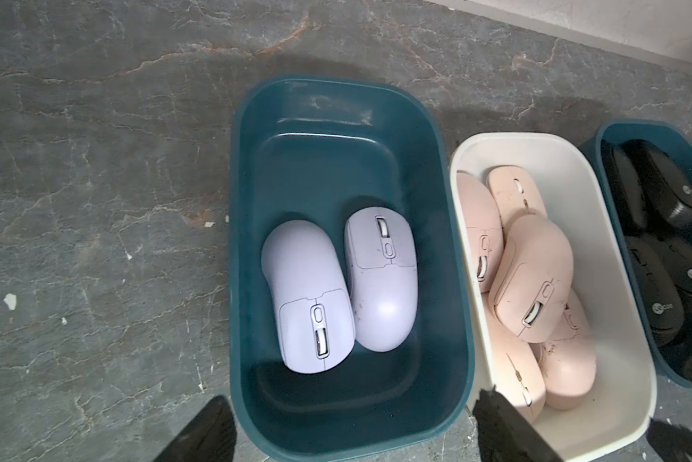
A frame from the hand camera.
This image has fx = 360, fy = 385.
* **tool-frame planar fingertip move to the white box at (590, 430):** 19 centimeters to the right, 19 centimeters down
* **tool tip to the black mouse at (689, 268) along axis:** 23 centimeters
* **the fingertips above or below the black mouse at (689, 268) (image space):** below
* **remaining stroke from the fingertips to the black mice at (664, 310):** 19 centimeters
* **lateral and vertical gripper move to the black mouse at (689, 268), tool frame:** 33 centimeters to the right, 11 centimeters down
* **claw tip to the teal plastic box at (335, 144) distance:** 26 centimeters
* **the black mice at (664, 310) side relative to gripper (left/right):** right
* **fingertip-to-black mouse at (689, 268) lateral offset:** 33 centimeters to the right
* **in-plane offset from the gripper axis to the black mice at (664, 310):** 28 centimeters to the right, 13 centimeters down
